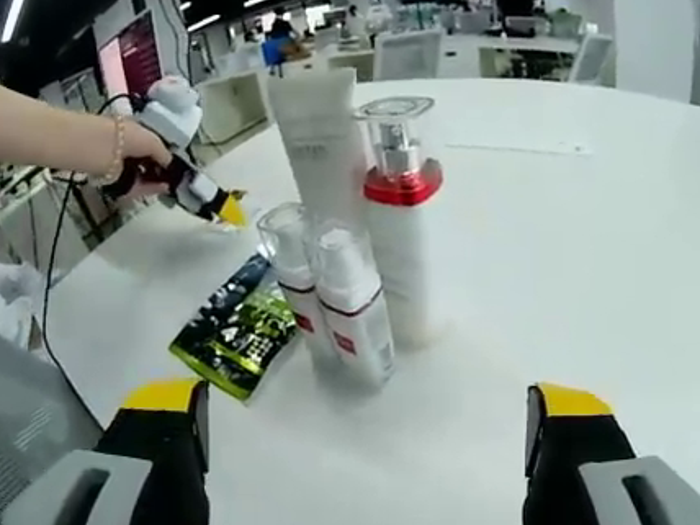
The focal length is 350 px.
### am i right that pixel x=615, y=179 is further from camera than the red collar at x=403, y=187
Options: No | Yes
Yes

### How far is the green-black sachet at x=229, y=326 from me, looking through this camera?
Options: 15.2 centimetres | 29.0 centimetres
29.0 centimetres

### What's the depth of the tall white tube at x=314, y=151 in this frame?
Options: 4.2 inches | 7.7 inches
7.7 inches

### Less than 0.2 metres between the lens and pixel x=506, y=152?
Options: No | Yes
No

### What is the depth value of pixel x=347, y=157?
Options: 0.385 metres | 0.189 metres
0.189 metres

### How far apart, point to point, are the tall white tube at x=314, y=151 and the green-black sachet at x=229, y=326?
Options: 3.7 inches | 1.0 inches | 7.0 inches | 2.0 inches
7.0 inches

